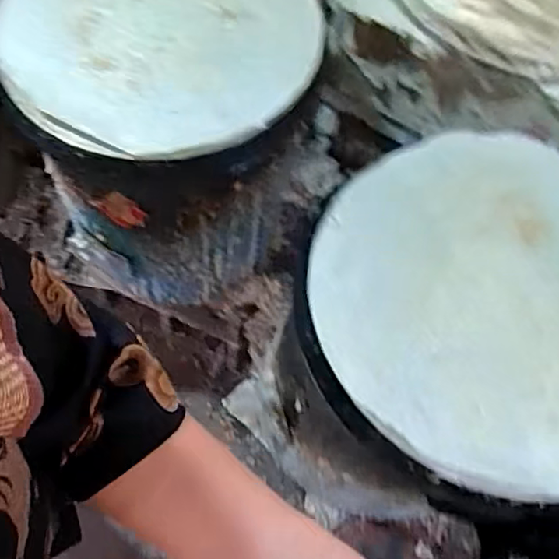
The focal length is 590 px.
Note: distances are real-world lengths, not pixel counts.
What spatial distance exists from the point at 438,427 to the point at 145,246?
1.648 ft

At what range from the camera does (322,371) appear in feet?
1.935

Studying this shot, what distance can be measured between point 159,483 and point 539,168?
0.547 metres

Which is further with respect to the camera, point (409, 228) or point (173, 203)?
point (173, 203)

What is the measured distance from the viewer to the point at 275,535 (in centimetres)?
30.8

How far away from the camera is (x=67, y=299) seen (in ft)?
1.044

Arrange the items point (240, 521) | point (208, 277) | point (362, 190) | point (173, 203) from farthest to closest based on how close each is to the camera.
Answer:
point (208, 277) > point (173, 203) > point (362, 190) > point (240, 521)

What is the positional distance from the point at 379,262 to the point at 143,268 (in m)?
0.431

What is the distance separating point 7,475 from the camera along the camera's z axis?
26.6cm

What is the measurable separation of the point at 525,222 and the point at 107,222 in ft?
1.727

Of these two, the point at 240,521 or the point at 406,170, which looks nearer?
the point at 240,521

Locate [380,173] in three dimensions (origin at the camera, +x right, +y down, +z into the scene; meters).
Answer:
(0.100, -0.107, 0.673)

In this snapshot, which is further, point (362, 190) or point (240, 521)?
point (362, 190)

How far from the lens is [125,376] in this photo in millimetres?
344

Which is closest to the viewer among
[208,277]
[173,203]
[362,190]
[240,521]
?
[240,521]

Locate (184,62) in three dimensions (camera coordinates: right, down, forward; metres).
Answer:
(-0.119, -0.251, 0.731)

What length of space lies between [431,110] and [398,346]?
46.8cm

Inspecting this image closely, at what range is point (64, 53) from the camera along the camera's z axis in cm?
72.1

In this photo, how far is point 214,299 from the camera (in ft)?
3.410

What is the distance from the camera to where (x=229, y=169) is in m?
0.716

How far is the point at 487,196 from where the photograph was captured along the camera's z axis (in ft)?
2.223

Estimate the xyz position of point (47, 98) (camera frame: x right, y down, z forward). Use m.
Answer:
(-0.275, -0.207, 0.688)

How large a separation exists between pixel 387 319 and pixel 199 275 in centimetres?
42.1
